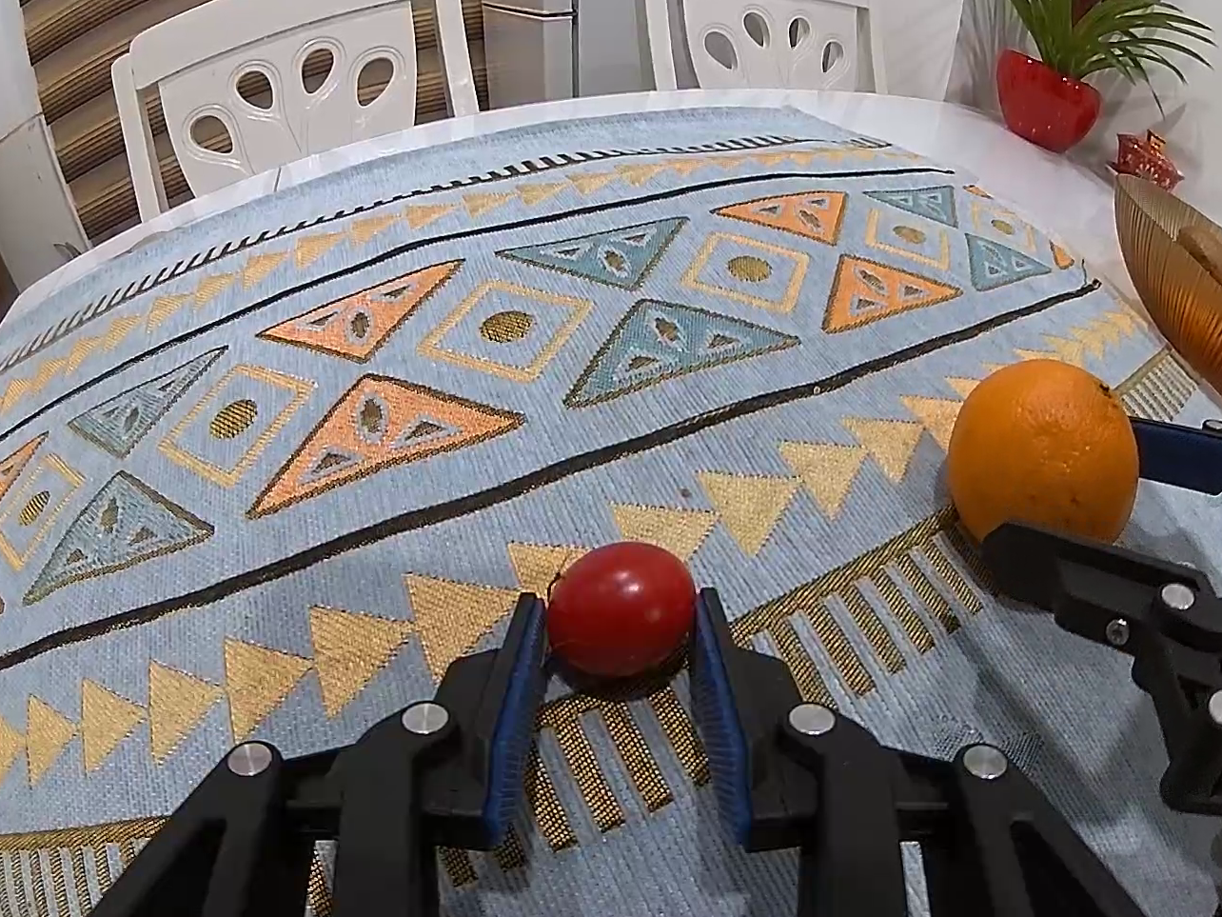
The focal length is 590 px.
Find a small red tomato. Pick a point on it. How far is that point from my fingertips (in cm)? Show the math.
Where the fingertips would meet: at (613, 619), depth ≈ 13.1 cm
Small red tomato: at (621, 609), depth ≈ 10.8 cm
Ahead = object depth − fingertip depth = 10.8 − 13.1 = -2.3 cm
Right of the fingertips ≈ 0.2 cm
Down from the fingertips ≈ -0.8 cm
Straight-line distance = √(ahead² + right² + down²) = √((-2.3)² + 0.2² + (-0.8)²) = 2.4 cm
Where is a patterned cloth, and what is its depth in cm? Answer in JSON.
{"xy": [272, 468], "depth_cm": 15.7}
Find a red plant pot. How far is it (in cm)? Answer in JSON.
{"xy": [1044, 107], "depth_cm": 48.2}
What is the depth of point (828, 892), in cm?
4.7
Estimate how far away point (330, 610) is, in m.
0.129
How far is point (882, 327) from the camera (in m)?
0.207
